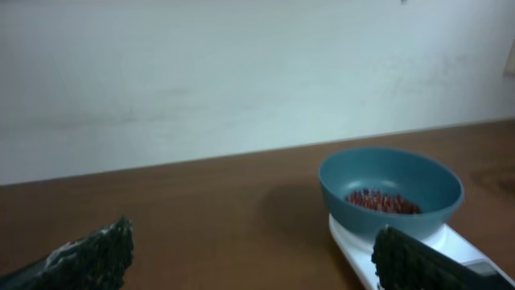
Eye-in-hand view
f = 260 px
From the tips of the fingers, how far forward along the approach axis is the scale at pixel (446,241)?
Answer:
approx. 6.8 in
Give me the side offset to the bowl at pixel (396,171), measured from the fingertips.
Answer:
right: 8.4 in
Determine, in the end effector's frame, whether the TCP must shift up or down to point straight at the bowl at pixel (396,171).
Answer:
down
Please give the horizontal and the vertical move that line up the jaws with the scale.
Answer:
right: 9.5 in and down: 7.2 in
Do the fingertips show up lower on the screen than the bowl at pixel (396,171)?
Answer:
yes
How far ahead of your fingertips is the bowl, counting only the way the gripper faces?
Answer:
approx. 10.8 in
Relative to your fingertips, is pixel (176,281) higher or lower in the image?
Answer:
lower
